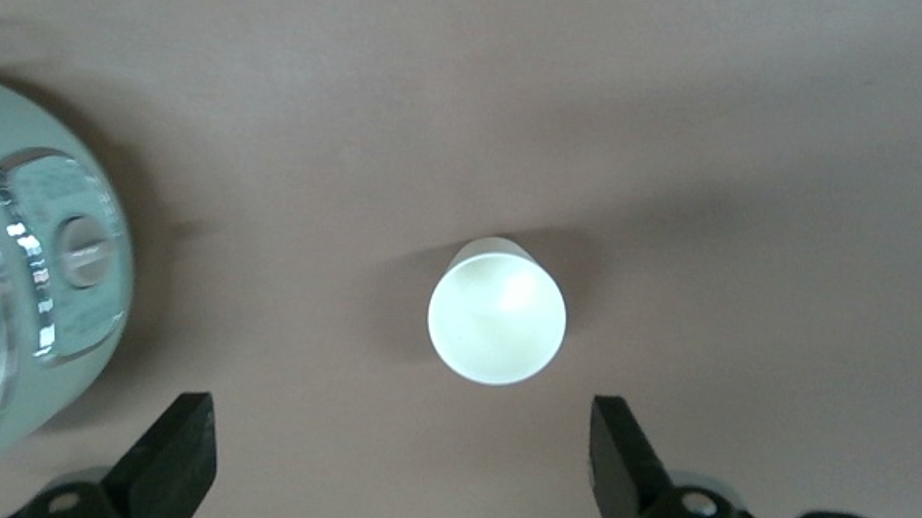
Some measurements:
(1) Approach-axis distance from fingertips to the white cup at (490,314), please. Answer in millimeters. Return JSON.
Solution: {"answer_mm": 194}
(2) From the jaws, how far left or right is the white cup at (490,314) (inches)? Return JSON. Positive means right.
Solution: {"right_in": 1.5}
